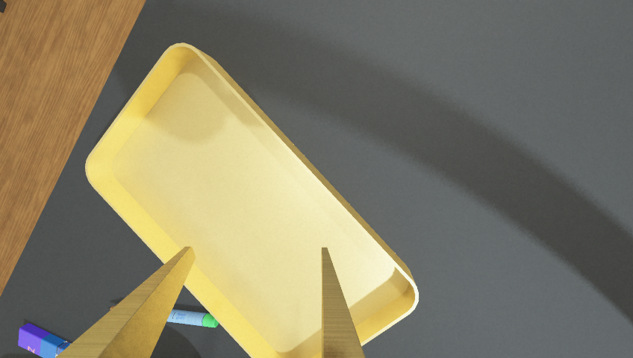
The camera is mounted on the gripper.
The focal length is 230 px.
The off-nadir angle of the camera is 13°.
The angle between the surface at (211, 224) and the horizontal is 0°.
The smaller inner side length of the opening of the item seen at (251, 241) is 16.8 centimetres.
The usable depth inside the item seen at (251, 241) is 2.4 centimetres.
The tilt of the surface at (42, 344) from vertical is 89°.
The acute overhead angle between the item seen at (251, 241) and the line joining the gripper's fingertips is 46°.
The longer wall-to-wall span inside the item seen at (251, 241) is 30.1 centimetres.
